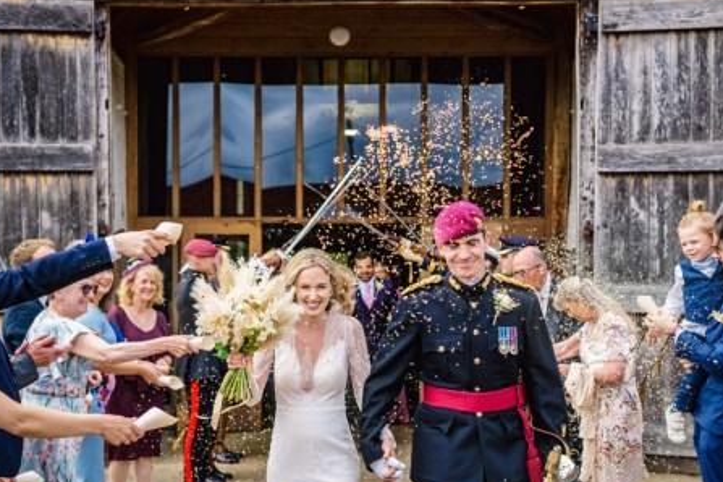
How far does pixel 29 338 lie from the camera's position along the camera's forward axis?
5.02m

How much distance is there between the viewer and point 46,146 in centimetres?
939

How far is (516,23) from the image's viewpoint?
11965mm

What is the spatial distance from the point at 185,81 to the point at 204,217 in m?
1.84

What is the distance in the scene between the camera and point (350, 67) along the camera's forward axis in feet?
40.9

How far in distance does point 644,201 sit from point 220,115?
5.88m

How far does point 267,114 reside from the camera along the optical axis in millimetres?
12538

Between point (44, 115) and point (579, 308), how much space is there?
599cm

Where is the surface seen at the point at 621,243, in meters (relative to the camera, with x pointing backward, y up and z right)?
(-9.23, -0.02, 2.59)

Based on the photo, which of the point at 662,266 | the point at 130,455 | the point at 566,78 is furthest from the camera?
the point at 566,78

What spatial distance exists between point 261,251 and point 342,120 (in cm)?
206

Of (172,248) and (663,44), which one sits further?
(172,248)

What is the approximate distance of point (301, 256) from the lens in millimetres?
5348

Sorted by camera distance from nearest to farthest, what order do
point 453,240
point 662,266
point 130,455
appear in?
point 453,240 → point 130,455 → point 662,266

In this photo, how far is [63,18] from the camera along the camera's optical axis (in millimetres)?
9412

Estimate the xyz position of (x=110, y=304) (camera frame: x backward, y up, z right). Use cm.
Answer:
(-998, -69, -269)

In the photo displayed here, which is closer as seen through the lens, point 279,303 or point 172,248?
point 279,303

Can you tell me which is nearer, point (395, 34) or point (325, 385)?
point (325, 385)

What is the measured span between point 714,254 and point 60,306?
155 inches

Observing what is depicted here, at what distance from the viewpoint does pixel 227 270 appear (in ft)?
17.4

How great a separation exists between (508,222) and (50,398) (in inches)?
312

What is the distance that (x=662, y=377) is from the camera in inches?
356

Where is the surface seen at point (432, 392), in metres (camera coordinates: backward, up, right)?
(-4.44, -0.72, 0.34)
